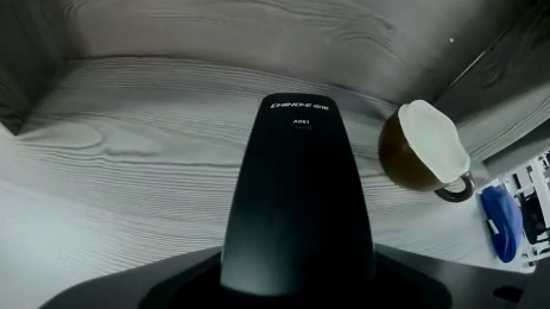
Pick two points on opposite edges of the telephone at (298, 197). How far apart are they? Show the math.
True span ≈ 7.8 cm
Edge pixels: (233, 197), (364, 197)
Span in the image = 364 - 233 = 131 px
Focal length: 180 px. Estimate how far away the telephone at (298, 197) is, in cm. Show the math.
Distance from the camera = focal length × true span / span in the image = 180 × 7.8 / 131 = 10.7 cm
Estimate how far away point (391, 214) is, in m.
0.174
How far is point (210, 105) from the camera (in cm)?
17.1
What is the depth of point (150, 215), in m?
0.108
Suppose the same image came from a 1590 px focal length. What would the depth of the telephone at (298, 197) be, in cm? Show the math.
Distance from the camera = focal length × true span / span in the image = 1590 × 7.8 / 131 = 94.7 cm
